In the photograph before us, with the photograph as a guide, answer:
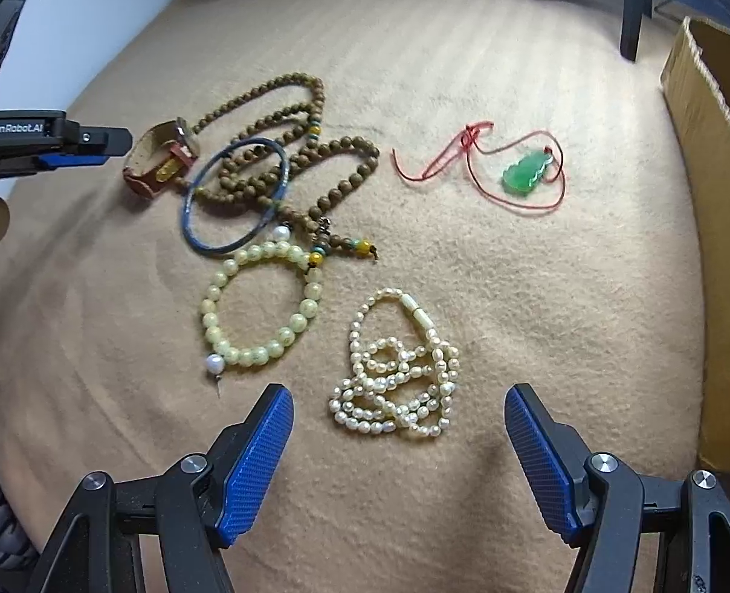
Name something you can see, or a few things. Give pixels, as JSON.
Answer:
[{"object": "pearl necklace", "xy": [397, 373]}]

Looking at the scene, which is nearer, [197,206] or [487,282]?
[487,282]

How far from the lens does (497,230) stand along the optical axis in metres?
0.15

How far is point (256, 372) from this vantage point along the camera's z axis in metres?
0.15

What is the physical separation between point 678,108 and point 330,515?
0.28 meters

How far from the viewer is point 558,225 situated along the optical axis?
0.15 metres

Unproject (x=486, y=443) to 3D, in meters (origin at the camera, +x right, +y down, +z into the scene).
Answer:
(0.044, 0.054, 0.124)

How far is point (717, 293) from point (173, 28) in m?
0.62

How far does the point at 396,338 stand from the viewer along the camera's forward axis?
0.479ft

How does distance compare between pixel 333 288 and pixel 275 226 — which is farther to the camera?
pixel 275 226

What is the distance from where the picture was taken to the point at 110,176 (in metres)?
0.24

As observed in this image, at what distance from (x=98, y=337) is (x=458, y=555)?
222mm

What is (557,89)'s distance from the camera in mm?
182

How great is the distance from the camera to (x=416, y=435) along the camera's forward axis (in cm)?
13.1

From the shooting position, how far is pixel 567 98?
17.8 centimetres

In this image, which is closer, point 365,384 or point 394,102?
point 365,384

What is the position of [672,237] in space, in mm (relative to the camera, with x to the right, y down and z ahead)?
(147, -28, 132)

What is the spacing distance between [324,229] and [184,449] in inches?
4.80
